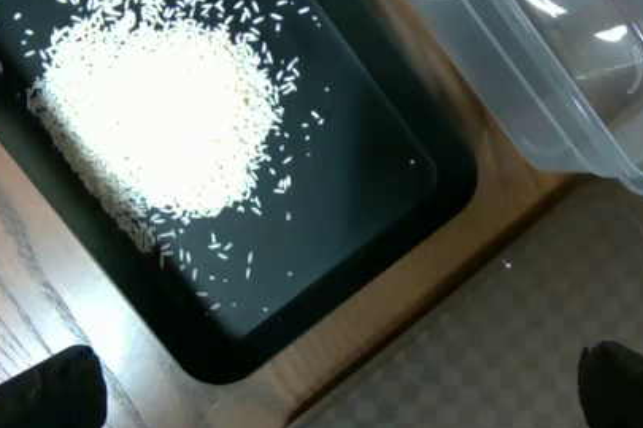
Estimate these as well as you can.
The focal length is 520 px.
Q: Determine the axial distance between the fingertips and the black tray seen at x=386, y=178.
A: Around 20.9cm.
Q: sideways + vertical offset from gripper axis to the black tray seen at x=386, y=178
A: 2.8cm right and 5.7cm down.
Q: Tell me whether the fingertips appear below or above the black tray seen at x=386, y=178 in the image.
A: Below.
